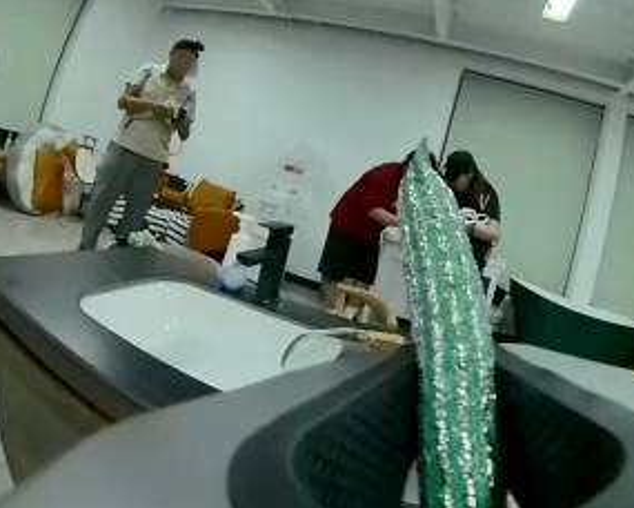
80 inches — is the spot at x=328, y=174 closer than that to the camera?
no
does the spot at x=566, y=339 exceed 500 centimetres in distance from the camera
no
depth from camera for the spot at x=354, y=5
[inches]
113.3 inches
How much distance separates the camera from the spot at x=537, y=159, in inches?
104.1 inches
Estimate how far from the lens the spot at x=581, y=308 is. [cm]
221.7 centimetres
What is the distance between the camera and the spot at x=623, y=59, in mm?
1803 millimetres
